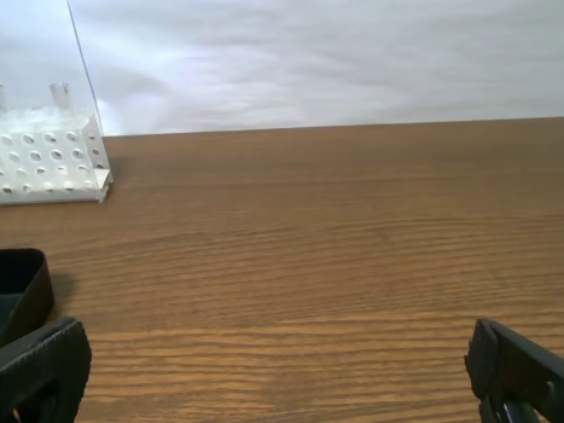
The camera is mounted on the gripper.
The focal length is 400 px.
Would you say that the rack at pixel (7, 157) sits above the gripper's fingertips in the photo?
Yes
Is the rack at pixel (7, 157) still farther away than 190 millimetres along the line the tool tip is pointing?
Yes
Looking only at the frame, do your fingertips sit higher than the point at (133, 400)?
Yes
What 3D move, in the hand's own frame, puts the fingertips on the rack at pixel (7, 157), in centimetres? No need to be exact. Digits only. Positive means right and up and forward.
-29, -6, 31
